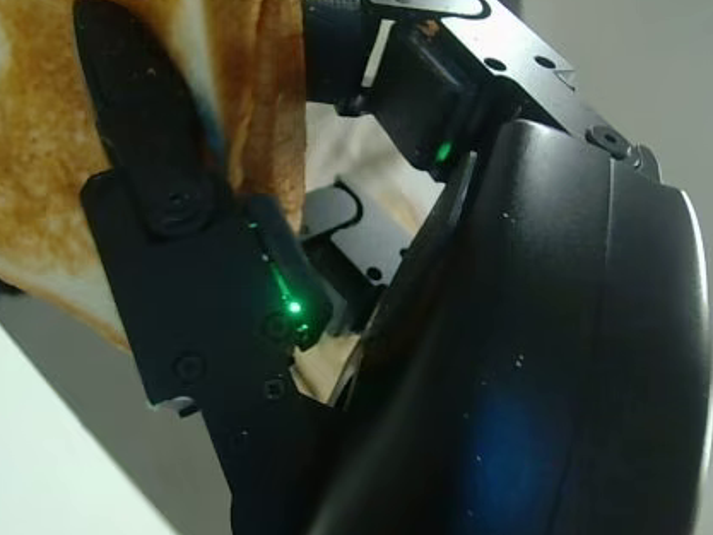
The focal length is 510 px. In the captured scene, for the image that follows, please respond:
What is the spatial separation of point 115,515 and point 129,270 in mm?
537

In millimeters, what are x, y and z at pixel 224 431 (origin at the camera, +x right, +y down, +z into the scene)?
(-18, 22, 70)

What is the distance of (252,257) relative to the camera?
7.6 centimetres

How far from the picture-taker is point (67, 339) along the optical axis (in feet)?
1.80

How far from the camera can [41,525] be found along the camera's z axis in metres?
0.42

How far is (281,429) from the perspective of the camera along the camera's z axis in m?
0.07

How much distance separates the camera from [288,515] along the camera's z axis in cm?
6.8

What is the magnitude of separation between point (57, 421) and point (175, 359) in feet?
1.70

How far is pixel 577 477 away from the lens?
5.4cm

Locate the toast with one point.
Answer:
(21, 62)

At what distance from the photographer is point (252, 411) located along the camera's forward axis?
0.07 m

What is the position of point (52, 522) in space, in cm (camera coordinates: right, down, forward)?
(-25.5, 21.3, 43.4)

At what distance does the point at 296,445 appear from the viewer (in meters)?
0.07

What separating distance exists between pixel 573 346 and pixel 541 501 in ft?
0.06
